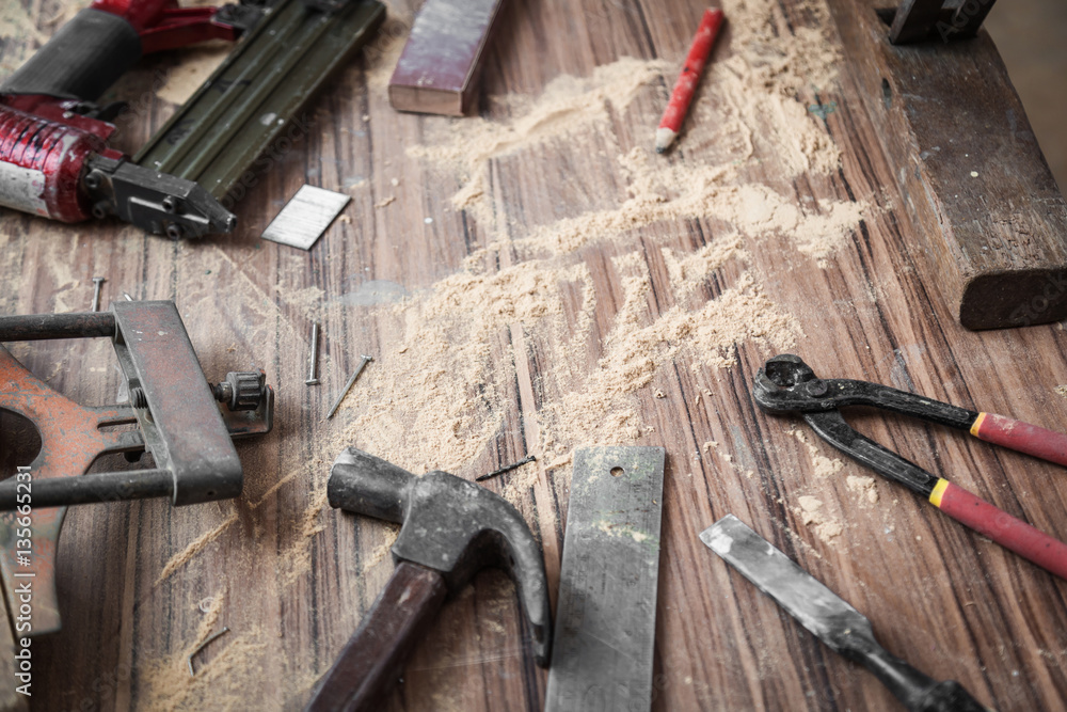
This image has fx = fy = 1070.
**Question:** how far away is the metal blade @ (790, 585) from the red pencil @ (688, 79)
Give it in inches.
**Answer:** 13.6 in

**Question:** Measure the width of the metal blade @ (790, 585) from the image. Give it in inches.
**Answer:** 0.7 in

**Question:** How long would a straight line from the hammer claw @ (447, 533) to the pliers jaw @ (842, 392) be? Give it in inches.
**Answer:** 8.0 in

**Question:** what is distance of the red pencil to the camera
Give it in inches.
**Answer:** 26.7 in

